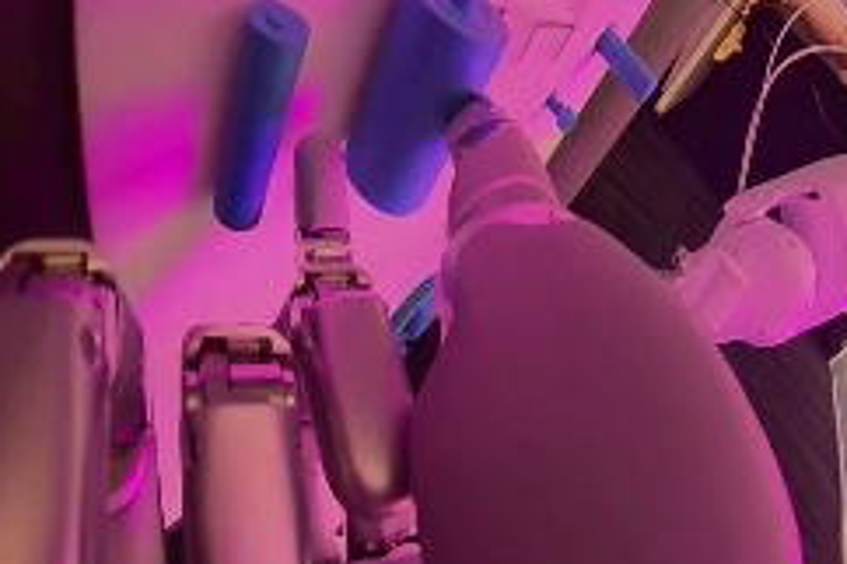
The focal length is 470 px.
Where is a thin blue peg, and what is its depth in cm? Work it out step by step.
Pixel: (253, 106)
Edges: (226, 225), (281, 4)
Span in the image = √((281 - 226)² + (225 - 4)²) = 228 px
Actual span ≈ 4.8 cm
Distance = focal length · actual span / span in the image = 470 · 4.8 / 228 = 9.9 cm
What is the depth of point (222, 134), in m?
0.12
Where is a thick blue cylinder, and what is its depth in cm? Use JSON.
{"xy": [425, 82], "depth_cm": 12.7}
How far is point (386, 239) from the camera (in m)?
0.25
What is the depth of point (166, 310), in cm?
14.3
